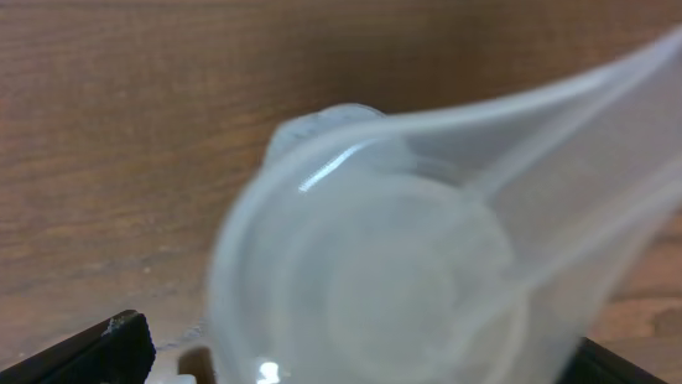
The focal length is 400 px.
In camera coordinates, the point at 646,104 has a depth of 21.8 centimeters.
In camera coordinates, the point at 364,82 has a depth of 20.9 centimeters.
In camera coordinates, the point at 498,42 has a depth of 21.6 centimeters.
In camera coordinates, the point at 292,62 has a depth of 20.8 centimeters.
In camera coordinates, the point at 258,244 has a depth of 19.3 centimeters.
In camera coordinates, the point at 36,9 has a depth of 20.2 centimeters.
